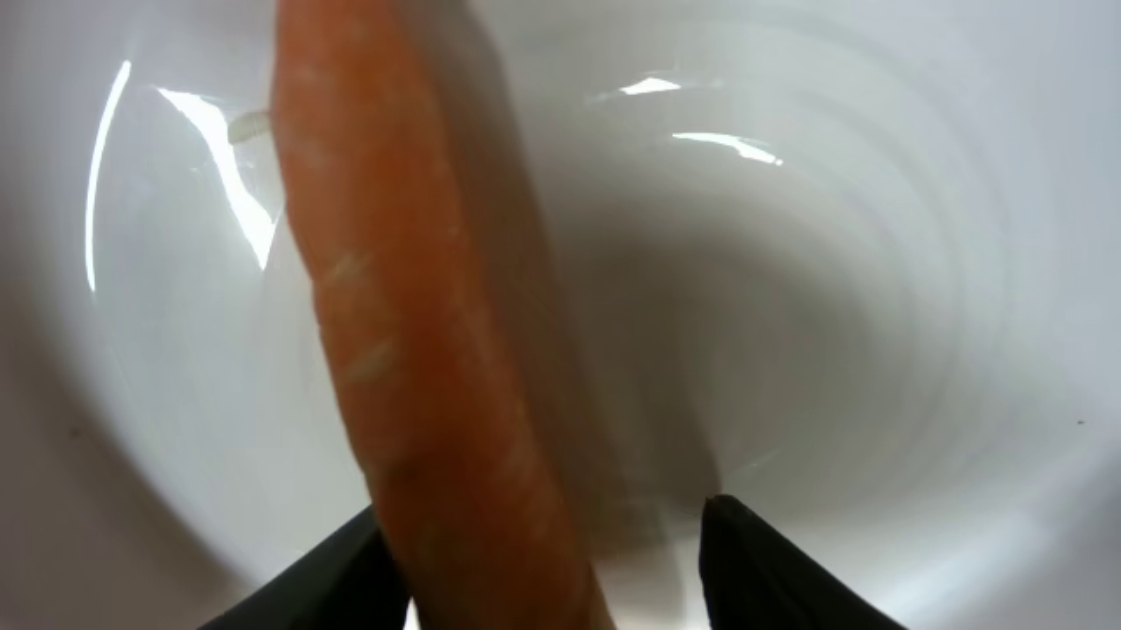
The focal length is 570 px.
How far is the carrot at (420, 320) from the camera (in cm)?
7.4
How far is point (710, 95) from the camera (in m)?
0.069
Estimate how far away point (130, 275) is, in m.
0.076
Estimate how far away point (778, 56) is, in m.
0.066
